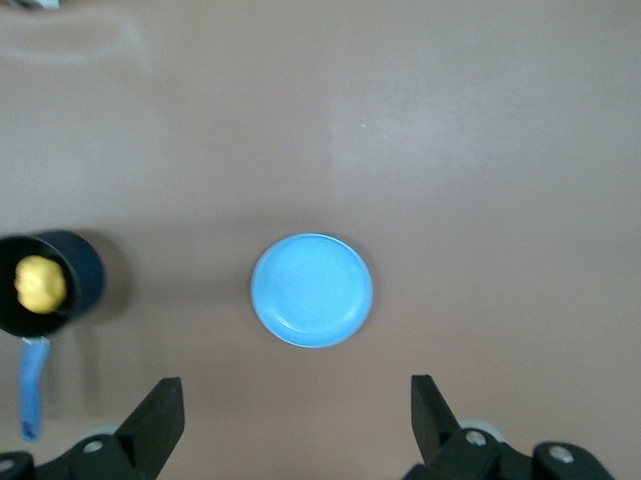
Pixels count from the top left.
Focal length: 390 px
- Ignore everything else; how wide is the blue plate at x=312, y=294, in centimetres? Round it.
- 20 cm
